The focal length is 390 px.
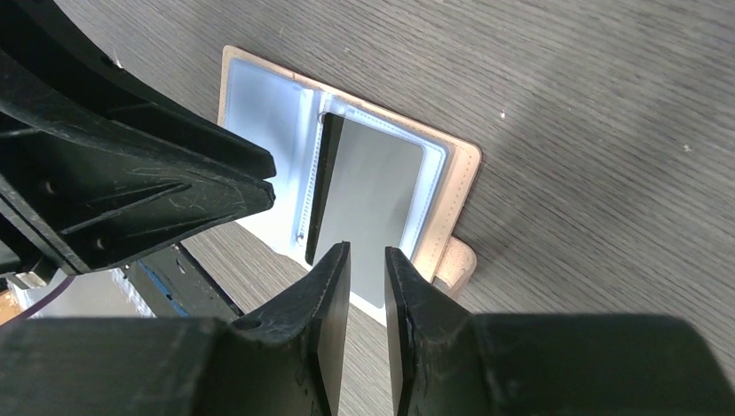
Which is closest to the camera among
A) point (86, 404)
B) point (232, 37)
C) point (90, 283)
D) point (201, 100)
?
point (86, 404)

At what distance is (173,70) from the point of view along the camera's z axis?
0.26 metres

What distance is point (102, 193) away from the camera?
0.15m

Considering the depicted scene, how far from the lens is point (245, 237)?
0.849 feet

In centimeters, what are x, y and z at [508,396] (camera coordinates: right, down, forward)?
(1.1, 1.5, 3.0)

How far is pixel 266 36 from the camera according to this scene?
201mm

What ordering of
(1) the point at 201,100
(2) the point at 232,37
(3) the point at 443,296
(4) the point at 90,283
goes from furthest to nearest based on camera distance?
(4) the point at 90,283 → (1) the point at 201,100 → (2) the point at 232,37 → (3) the point at 443,296

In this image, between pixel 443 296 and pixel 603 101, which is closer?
pixel 443 296

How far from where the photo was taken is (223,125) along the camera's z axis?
0.23 metres

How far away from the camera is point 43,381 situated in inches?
1.21

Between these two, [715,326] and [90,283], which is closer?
[715,326]

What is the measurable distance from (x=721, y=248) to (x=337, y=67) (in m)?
0.16

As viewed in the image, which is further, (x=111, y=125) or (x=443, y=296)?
(x=111, y=125)

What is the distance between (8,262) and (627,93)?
0.22 m

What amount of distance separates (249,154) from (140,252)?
6.3 centimetres

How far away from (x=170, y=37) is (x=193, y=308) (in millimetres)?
215

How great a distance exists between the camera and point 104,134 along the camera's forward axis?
0.14 meters

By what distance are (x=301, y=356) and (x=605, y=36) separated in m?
0.13

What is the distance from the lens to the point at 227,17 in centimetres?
21.5

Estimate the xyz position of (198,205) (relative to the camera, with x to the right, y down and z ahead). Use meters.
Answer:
(-0.073, -0.001, 0.167)

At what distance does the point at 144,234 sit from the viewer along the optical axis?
168 millimetres

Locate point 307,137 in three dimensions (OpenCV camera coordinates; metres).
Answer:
(-0.029, -0.035, 0.188)

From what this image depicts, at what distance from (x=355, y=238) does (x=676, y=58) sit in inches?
5.44
